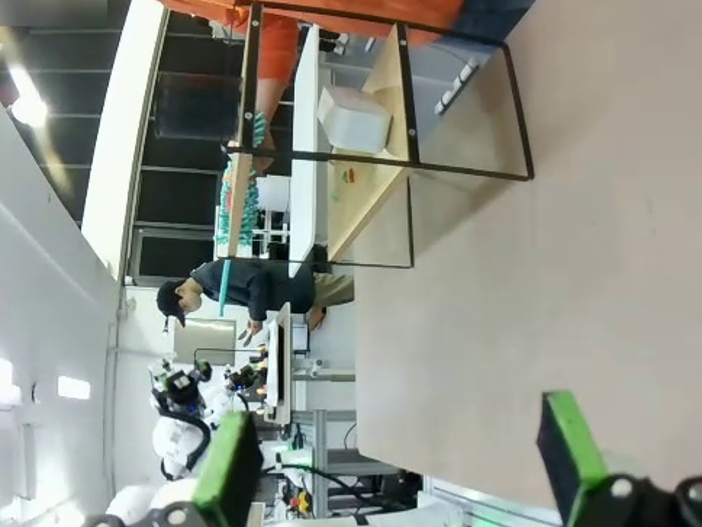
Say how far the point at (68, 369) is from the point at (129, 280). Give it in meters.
1.29 m.
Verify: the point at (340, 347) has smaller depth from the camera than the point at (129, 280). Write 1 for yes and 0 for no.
1
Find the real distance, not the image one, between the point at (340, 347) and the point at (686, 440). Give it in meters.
3.93 m.
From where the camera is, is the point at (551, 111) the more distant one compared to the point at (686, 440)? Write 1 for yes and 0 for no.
1
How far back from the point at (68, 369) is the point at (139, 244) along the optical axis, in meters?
1.04 m.
